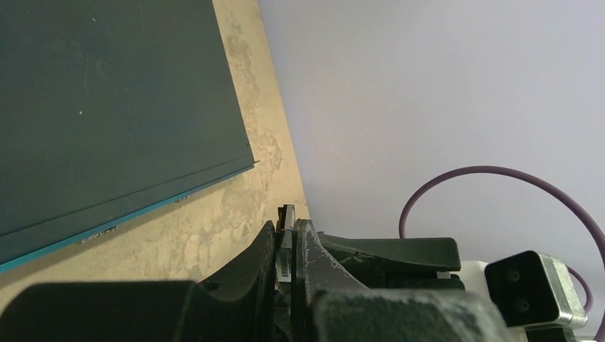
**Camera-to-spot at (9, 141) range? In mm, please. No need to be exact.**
190 mm or so.

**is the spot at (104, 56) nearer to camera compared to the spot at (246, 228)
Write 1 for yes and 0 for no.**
1

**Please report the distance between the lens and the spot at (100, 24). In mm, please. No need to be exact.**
It's about 261 mm away.

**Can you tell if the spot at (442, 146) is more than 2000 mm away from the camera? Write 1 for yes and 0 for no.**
0

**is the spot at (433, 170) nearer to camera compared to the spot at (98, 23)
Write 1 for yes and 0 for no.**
0

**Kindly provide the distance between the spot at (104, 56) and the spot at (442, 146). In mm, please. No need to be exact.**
Best guess: 606 mm.

